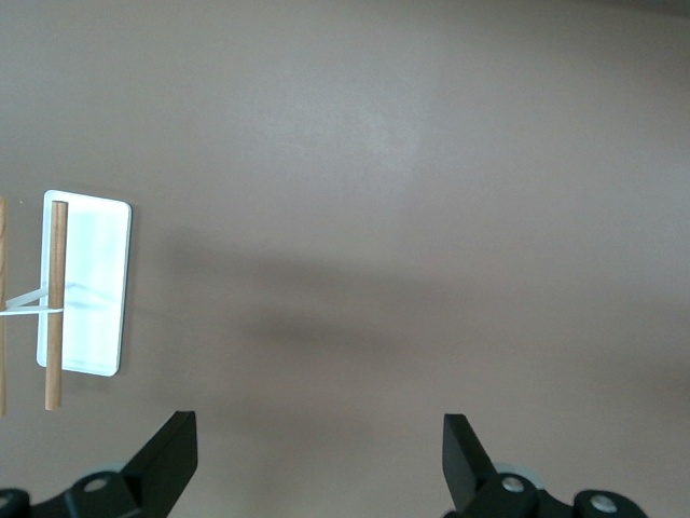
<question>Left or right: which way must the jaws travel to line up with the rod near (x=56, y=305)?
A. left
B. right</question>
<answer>A</answer>
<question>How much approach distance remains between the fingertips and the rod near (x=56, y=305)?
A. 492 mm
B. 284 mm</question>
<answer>B</answer>
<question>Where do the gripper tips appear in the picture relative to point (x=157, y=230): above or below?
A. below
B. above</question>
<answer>A</answer>
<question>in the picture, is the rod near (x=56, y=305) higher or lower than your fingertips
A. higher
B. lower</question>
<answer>A</answer>
